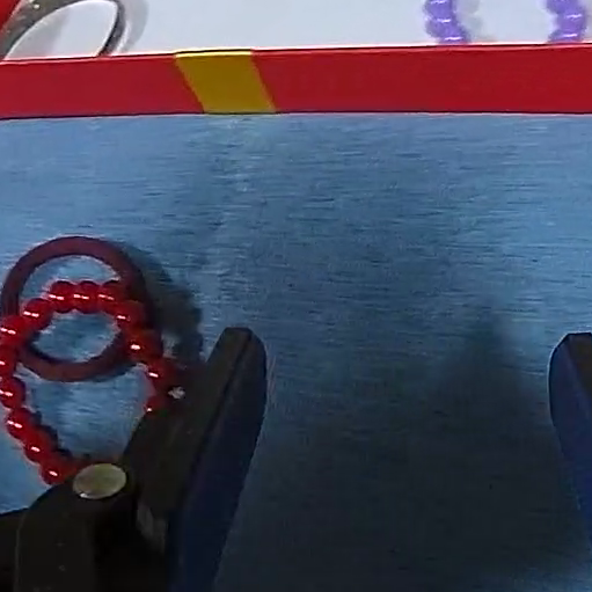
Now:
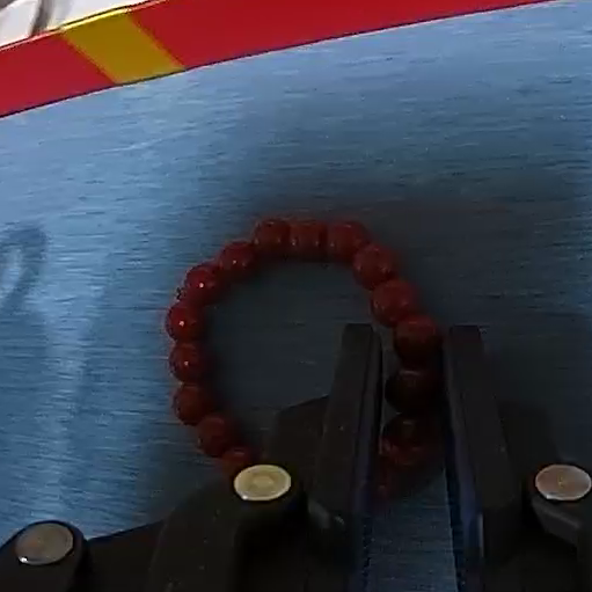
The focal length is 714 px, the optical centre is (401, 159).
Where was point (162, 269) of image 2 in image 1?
[263, 293]
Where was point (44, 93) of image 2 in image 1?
[124, 105]
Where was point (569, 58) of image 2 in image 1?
out of view
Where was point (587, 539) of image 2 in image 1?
on the gripper
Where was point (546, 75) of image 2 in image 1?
out of view
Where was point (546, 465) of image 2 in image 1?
on the gripper
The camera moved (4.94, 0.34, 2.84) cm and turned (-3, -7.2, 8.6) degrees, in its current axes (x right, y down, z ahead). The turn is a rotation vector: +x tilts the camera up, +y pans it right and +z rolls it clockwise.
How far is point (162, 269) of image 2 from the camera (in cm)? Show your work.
Same point in image 1: (263, 293)
Lens distortion: too large to triangulate
Depth ≈ 16.5 cm
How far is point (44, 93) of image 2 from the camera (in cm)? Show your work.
Same point in image 1: (124, 105)
Lens distortion: too large to triangulate
Depth ≈ 21.2 cm
